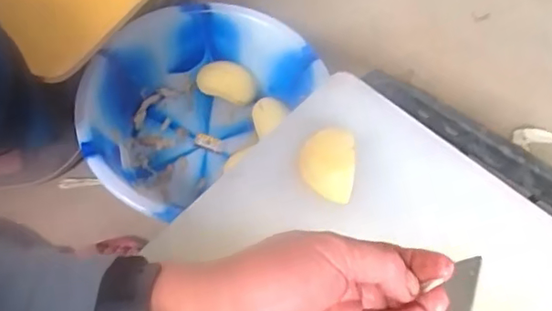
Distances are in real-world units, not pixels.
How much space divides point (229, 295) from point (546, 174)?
19.56 inches

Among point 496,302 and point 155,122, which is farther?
point 155,122

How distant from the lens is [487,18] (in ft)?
3.601

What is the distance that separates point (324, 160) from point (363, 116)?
8.1 centimetres

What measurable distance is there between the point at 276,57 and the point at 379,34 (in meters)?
0.266

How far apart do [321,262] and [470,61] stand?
878 millimetres

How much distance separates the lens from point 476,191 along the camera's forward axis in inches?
24.36

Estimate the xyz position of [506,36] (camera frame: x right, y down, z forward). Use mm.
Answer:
(432, -226, 1090)

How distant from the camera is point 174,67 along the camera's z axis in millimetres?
923

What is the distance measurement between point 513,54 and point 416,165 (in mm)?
568

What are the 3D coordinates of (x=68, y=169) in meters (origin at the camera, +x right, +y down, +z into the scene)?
(-0.319, 0.021, 0.829)

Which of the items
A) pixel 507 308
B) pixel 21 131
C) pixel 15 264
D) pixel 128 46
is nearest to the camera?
pixel 15 264

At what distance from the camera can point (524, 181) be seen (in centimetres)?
65.8

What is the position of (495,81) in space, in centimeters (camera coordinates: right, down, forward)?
(38.9, -13.3, 103.2)

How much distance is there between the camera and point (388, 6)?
42.22 inches

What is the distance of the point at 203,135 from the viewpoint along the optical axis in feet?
2.944

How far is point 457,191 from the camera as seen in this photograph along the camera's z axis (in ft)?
2.035

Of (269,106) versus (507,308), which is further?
(269,106)

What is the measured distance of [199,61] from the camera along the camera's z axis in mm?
928

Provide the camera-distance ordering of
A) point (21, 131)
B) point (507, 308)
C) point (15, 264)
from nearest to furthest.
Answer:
point (15, 264) → point (507, 308) → point (21, 131)

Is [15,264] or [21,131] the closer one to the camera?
[15,264]

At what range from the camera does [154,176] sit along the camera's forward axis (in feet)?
2.834

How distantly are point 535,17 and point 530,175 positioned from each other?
0.603 m
